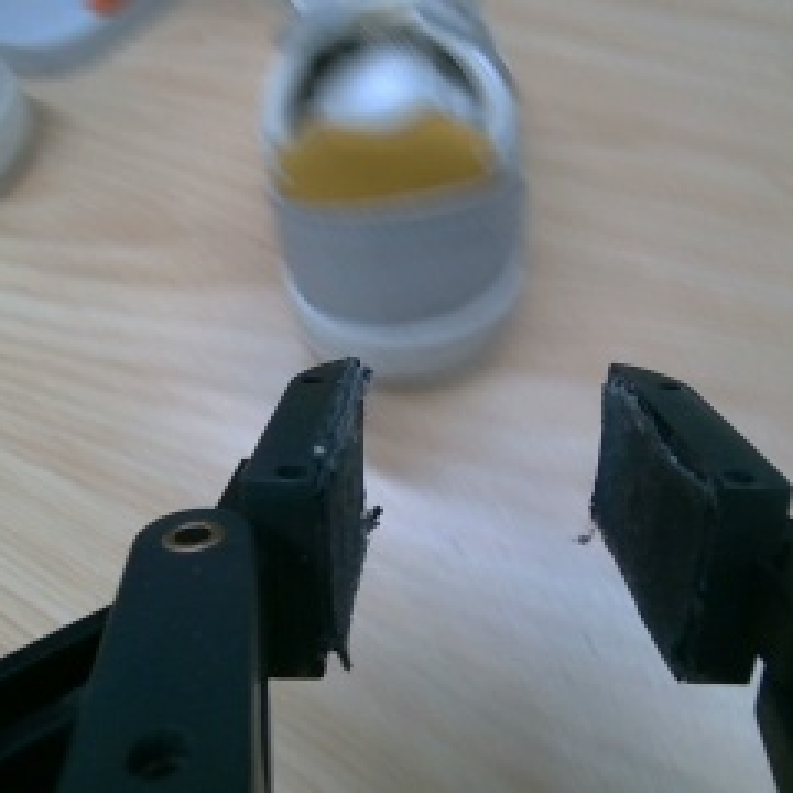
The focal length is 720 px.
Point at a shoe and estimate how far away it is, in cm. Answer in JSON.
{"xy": [388, 113], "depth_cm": 13.7}
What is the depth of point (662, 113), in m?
0.247
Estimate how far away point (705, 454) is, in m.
0.078
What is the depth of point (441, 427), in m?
0.176
